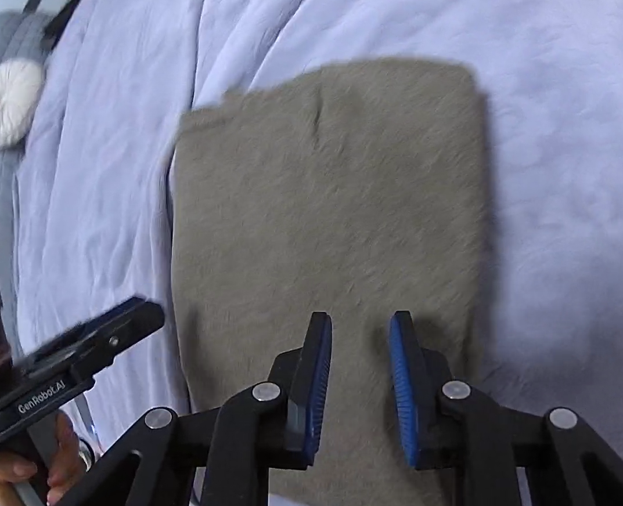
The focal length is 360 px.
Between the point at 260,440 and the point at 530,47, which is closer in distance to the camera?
the point at 260,440

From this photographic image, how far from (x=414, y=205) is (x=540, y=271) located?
63 mm

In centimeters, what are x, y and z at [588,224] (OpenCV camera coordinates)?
(11.5, -1.1, 11.6)

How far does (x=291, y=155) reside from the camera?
0.186m

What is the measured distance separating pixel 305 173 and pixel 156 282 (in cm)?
19.5

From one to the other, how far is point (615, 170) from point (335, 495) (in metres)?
0.211

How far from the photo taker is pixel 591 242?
0.115 metres

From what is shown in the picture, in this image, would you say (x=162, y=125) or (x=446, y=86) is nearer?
(x=446, y=86)

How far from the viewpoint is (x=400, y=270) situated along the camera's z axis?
0.150 metres

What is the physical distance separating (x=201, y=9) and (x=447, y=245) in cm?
39.2

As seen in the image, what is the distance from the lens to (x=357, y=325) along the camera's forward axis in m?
0.158

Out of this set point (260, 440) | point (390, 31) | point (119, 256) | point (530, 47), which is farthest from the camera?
point (119, 256)

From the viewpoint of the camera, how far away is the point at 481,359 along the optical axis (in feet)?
0.455

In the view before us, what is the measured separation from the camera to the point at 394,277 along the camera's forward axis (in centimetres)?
15.1

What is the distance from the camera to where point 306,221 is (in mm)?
177

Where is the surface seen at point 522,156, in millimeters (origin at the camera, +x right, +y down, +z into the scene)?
(94, -43, 136)

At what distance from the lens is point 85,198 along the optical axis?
480mm

